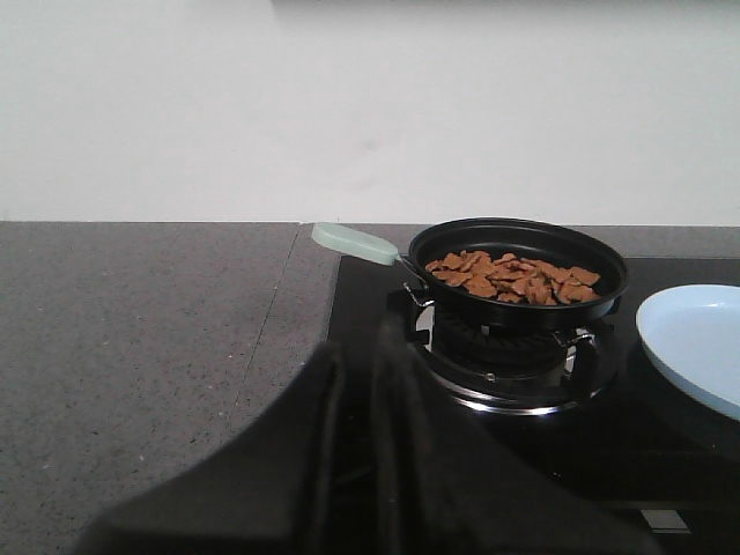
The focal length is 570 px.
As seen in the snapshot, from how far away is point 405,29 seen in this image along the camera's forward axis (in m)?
0.628

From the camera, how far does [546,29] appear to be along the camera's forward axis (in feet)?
2.058

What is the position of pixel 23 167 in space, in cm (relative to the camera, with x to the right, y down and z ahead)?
(-42.8, -10.5, 70.6)

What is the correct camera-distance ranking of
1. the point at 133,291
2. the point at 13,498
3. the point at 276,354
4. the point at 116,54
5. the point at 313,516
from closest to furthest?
the point at 313,516 → the point at 13,498 → the point at 276,354 → the point at 133,291 → the point at 116,54

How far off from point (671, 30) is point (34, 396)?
2.326 feet

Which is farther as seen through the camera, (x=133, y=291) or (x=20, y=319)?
(x=133, y=291)

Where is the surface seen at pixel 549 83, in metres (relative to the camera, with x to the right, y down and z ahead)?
(0.205, -0.193, 0.654)

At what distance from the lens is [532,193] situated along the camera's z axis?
2.348ft

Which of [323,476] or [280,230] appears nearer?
[323,476]

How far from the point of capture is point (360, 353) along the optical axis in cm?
48.6

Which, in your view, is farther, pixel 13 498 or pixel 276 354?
pixel 276 354

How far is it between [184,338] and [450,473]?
0.468 metres

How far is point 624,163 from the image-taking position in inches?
27.44

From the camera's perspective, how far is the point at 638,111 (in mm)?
667

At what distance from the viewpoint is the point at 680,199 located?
28.26 inches

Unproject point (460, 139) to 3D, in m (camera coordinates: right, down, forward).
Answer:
(0.108, -0.136, 0.685)

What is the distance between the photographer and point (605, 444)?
38.4 cm

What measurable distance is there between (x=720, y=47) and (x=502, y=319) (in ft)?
1.574

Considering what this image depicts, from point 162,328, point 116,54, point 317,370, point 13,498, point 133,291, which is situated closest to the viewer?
point 317,370

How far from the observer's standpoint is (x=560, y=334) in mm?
399

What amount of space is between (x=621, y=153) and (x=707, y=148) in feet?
0.330

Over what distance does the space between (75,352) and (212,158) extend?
0.980 ft

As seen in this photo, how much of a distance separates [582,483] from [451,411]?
1.024ft
